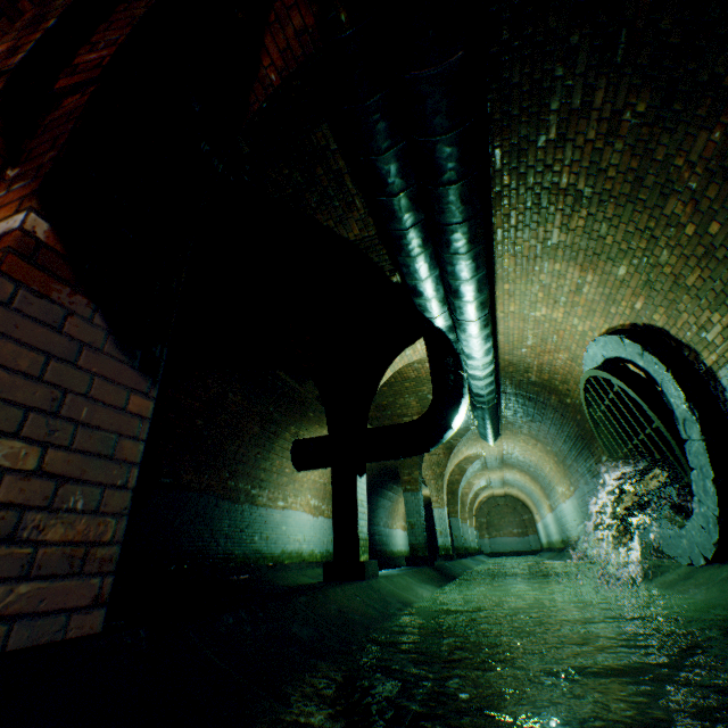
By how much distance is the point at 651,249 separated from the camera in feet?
13.8

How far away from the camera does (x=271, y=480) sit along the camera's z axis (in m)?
12.0

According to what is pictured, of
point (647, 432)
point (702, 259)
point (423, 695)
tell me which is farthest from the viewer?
point (647, 432)

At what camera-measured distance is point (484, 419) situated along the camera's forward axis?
10.1 metres

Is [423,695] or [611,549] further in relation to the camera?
[611,549]

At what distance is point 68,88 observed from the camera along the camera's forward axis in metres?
1.63

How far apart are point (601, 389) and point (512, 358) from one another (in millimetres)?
2826

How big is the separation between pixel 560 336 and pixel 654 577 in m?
4.09

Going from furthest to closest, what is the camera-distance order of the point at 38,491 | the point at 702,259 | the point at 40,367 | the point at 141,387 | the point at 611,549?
the point at 611,549 → the point at 702,259 → the point at 141,387 → the point at 40,367 → the point at 38,491

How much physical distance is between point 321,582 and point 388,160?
516cm

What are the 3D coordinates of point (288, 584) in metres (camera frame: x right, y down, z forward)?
(-2.17, 6.31, 10.43)

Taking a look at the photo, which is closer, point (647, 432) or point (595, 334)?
point (647, 432)

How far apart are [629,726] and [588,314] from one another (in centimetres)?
551

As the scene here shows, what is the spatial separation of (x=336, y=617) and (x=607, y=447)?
5974 mm

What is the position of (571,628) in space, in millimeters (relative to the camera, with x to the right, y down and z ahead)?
(2152, 2742, 3773)

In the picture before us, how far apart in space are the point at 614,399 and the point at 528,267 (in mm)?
2437

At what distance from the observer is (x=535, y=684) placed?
2293mm

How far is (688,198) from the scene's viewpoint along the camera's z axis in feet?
11.4

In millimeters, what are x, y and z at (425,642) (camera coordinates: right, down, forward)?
(494, 2218, 2902)

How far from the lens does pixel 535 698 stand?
2068mm

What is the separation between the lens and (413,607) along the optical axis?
14.3 ft

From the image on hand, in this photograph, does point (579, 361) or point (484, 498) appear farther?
point (484, 498)

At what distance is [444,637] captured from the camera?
306 cm
